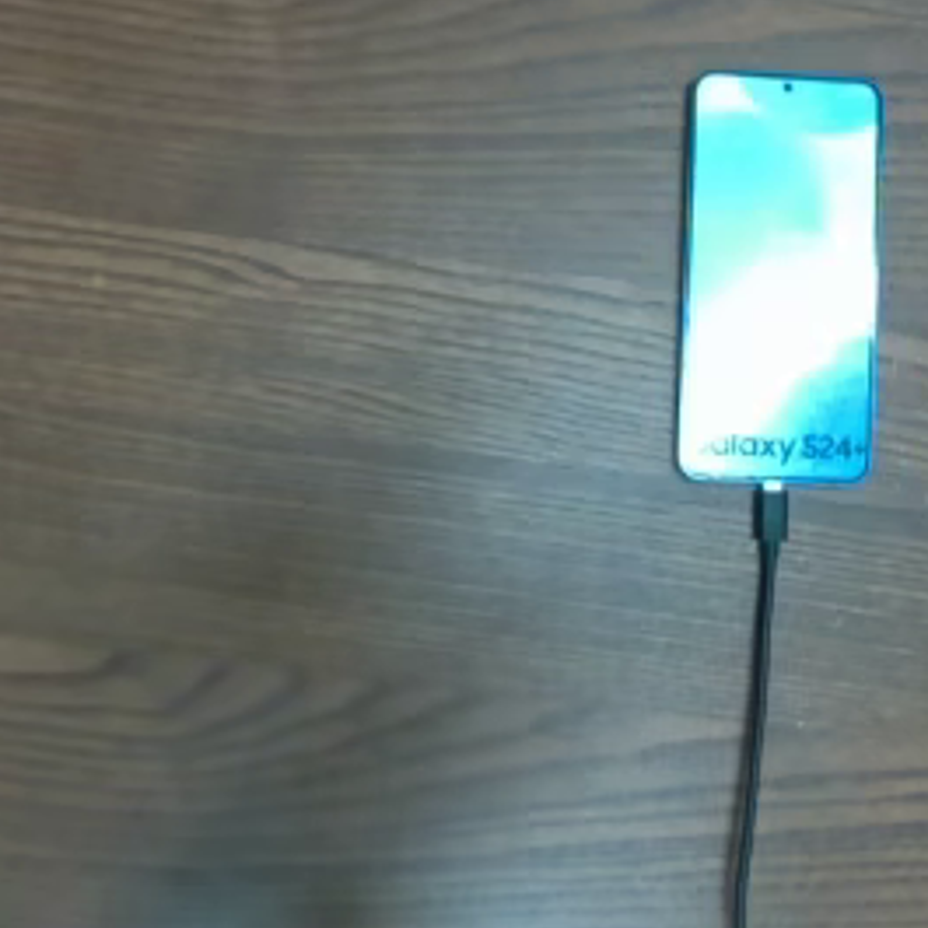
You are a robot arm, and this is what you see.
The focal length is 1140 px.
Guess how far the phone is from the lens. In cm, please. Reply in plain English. About 43.9 centimetres from the camera.
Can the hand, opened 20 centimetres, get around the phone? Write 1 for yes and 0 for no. 1
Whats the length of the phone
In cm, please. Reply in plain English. close to 15.6 centimetres
